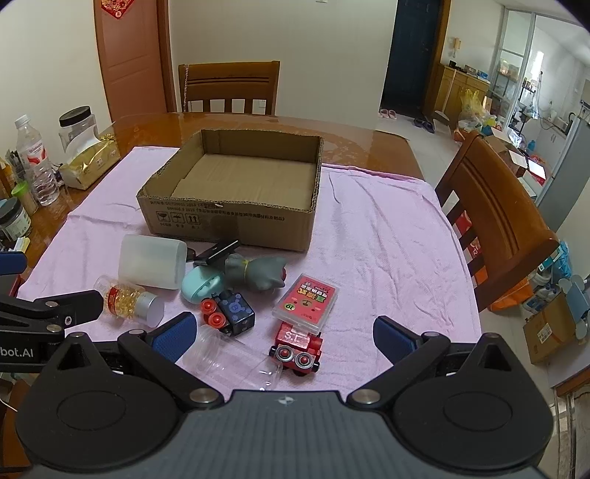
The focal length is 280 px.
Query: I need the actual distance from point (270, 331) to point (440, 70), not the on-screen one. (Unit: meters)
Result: 3.930m
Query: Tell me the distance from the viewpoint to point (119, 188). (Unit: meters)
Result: 0.475m
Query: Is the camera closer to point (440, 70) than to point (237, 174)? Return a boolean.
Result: false
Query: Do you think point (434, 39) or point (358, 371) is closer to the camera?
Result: point (358, 371)
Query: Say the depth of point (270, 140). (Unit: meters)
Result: 0.507m
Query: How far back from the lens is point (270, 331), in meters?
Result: 0.305m
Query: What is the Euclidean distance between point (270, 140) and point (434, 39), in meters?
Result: 3.951m
